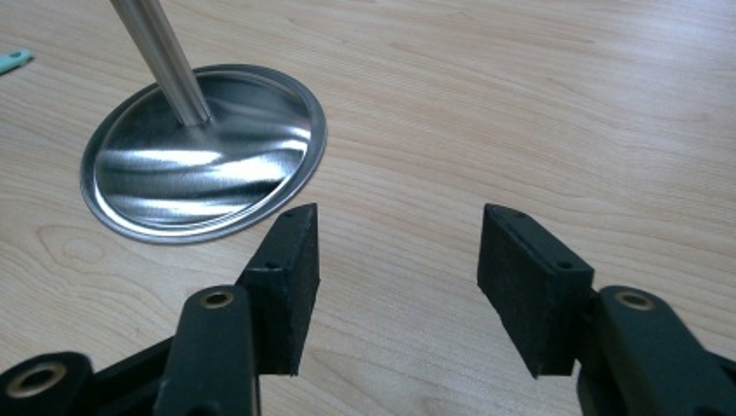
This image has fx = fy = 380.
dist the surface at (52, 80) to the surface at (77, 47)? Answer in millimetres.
About 40 mm.
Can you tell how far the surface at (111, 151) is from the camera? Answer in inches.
Looks like 8.8 in.
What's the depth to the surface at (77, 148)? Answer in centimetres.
It's about 23.5 cm away.
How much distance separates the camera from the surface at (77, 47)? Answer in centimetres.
Roughly 29.6 cm from the viewpoint.
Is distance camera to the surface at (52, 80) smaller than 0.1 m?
no
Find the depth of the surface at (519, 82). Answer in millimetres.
It's about 258 mm away.
